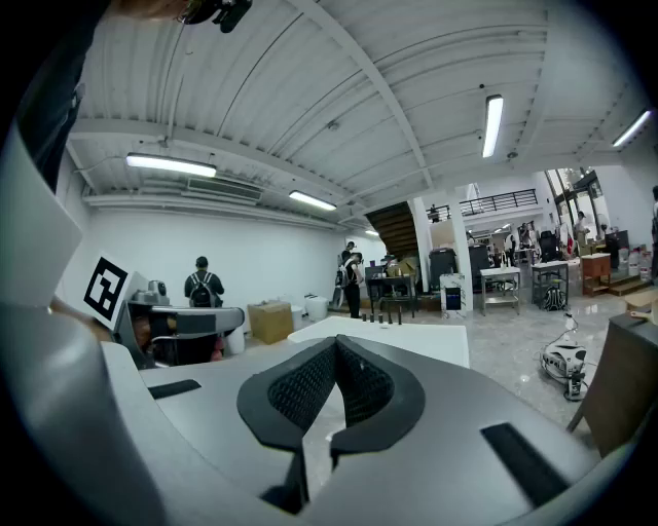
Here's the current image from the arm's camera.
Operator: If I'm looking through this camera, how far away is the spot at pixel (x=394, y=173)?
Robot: approx. 2.71 m
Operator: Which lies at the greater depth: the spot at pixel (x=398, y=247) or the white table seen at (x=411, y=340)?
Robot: the spot at pixel (x=398, y=247)
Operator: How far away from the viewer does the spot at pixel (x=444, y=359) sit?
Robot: approx. 0.72 m
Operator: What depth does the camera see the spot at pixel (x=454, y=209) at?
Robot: approx. 2.66 m
